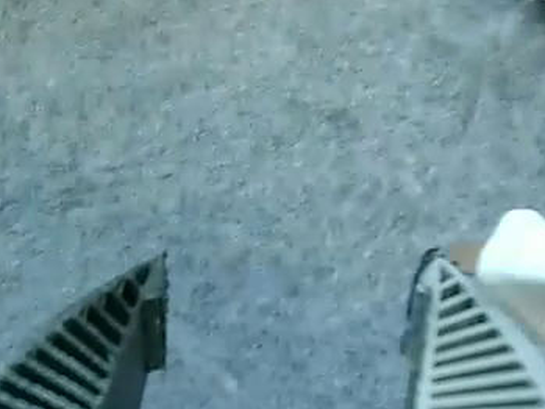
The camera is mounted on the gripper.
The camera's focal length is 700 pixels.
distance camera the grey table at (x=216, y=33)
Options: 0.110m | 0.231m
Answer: 0.231m
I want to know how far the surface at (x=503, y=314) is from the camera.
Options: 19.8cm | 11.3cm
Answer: 11.3cm
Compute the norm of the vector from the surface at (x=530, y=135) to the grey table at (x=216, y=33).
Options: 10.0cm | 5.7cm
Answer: 10.0cm
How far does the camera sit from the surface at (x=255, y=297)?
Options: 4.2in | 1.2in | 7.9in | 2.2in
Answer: 7.9in
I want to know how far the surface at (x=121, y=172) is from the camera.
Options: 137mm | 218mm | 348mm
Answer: 218mm
